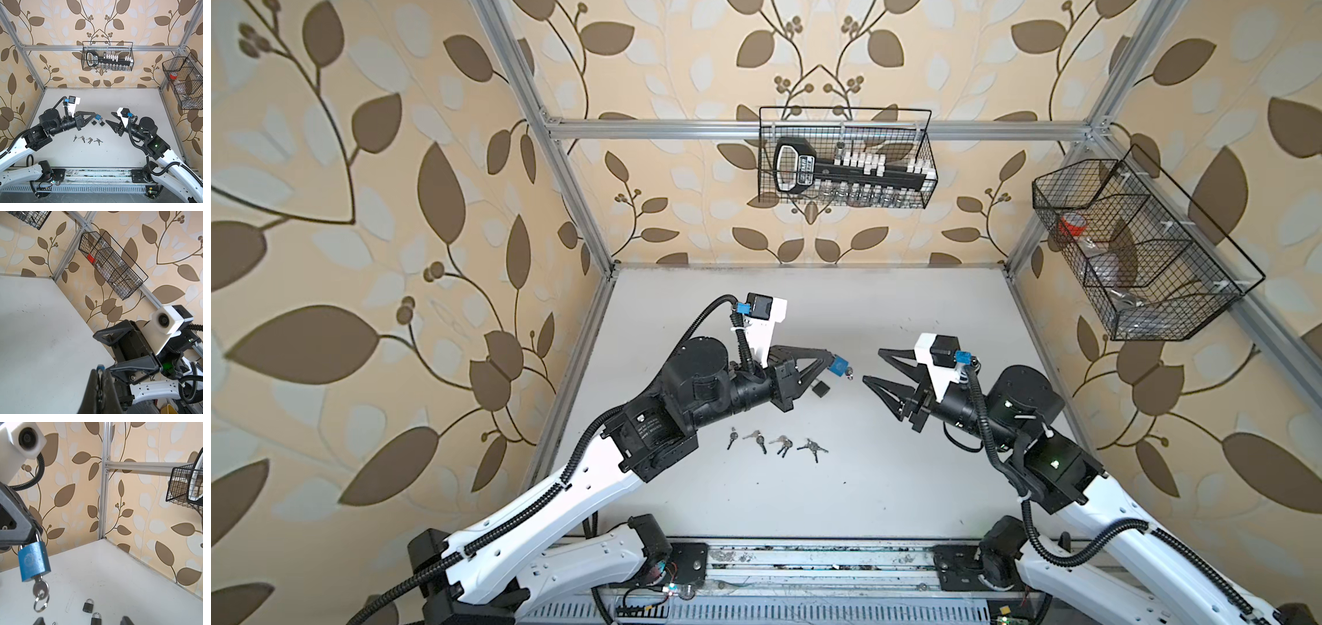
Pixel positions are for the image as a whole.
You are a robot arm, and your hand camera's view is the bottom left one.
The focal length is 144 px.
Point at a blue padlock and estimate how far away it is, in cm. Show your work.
Pixel: (34, 561)
Edges: (18, 559), (47, 553)
Size in pixels = sqrt((47 - 18)^2 + (559 - 553)^2) = 30 px
Actual size: about 2.4 cm
Distance from the camera = focal length * actual size / size in pixels = 144 * 2.4 / 30 = 11.5 cm
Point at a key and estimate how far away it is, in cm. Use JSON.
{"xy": [41, 588], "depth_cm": 11.0}
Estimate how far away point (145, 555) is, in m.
0.751
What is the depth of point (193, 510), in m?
0.526
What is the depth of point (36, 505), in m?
0.724
